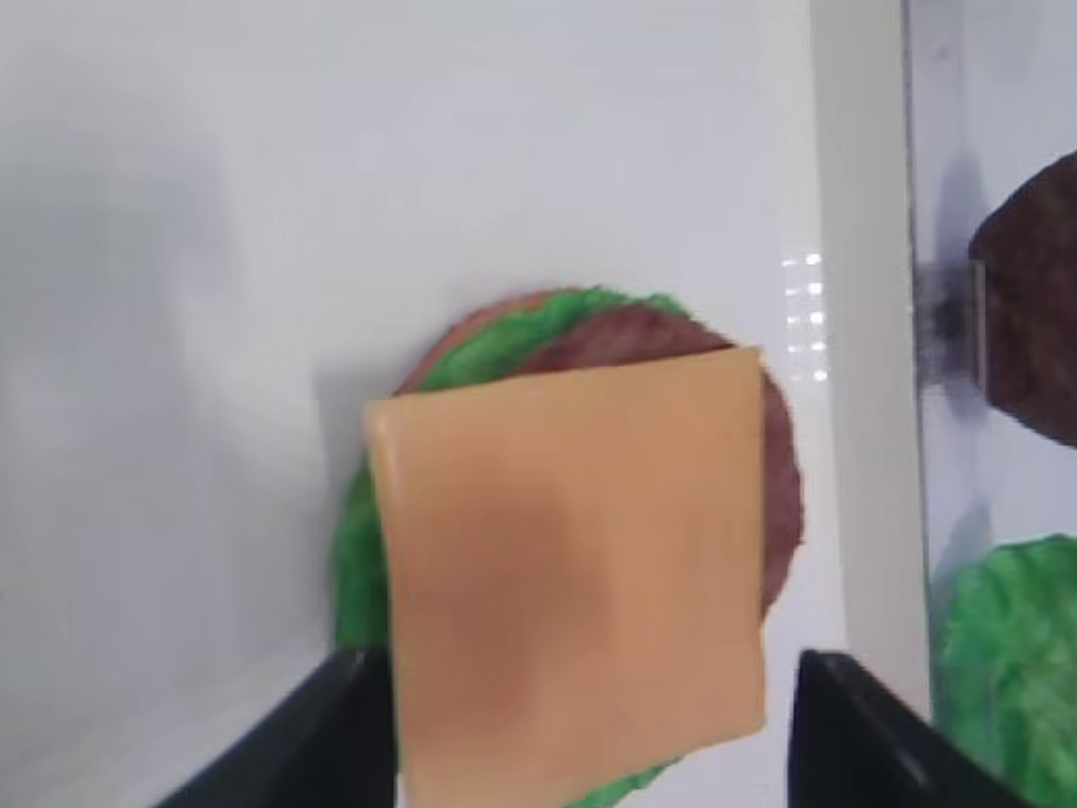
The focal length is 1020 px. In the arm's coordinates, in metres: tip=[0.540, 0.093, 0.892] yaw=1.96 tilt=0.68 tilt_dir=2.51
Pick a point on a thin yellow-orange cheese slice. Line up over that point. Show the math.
Thin yellow-orange cheese slice: pixel (573, 511)
Going straight down, the gripper lands at: (319, 584)
Gap right in the picture ~ 0.039 m
Gap up in the picture ~ 0.014 m
Picture right, in the arm's axes = (cos(yaw), sin(yaw)) = (cos(1.96), sin(1.96)) = (-0.379, 0.925)
Picture up, in the arm's axes = (-sin(yaw), cos(yaw)) = (-0.925, -0.379)
Move = gap right * picture right + gap up * picture up = 0.039 * (-0.379, 0.925) + 0.014 * (-0.925, -0.379) = (-0.028, 0.031) m
New position = tip + move = (0.540, 0.093) + (-0.028, 0.031) = (0.512, 0.124) m
Length of the move = sqrt((-0.028)**2 + 0.031**2) = 0.042 m
Lined up to begin with (within 0.02 m)? 0.042 >= 0.02, so no
